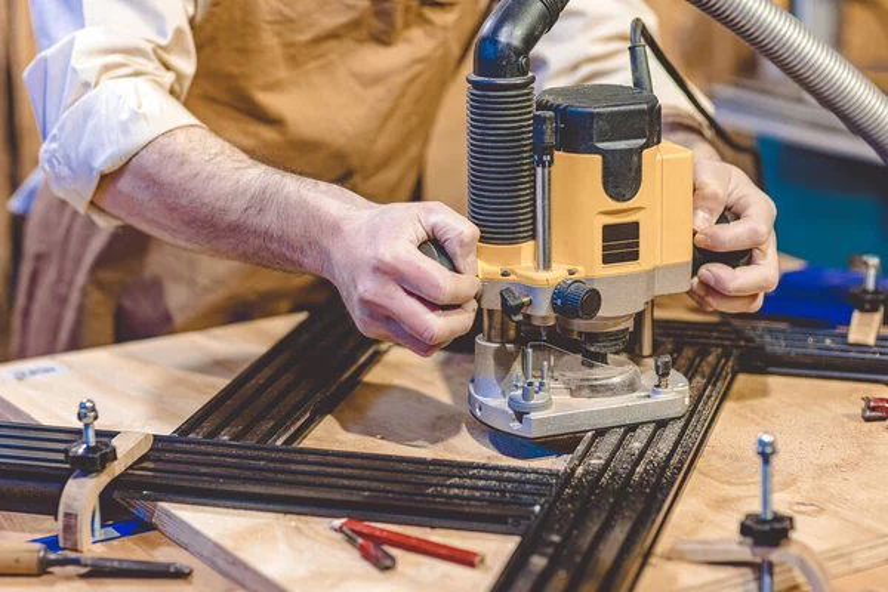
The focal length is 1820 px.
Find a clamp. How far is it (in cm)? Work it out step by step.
Pixel: (92, 477)
Opposite edges: (68, 548), (98, 410)
Size in the image = sqrt((98 - 68)^2 + (548 - 410)^2) = 141 px
Physical size ≈ 9.5 cm
Depth = focal length * physical size / size in the image = 1820 * 9.5 / 141 = 122.6 cm
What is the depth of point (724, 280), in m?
1.362
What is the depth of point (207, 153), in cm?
141.3
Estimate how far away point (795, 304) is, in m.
1.641
